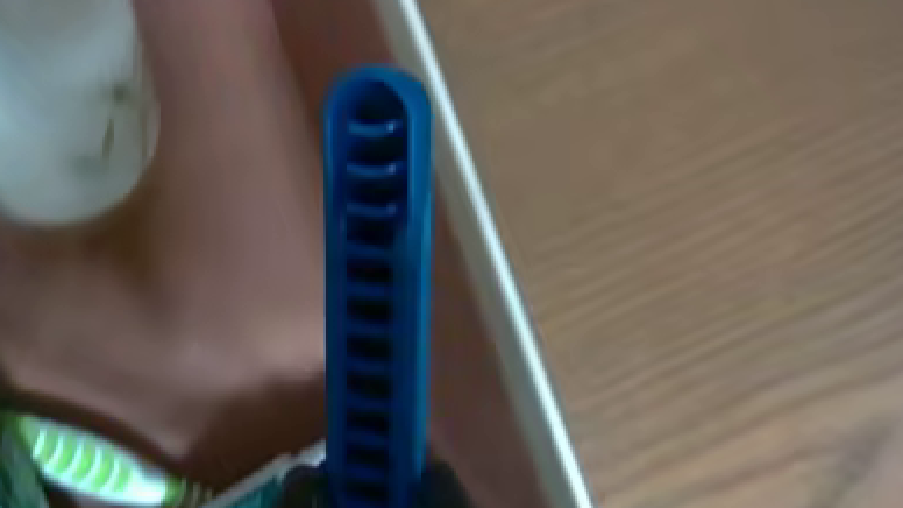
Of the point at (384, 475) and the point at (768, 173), the point at (768, 173) is lower.
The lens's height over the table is 8.2 inches.
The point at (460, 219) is 3.3 inches above the table.
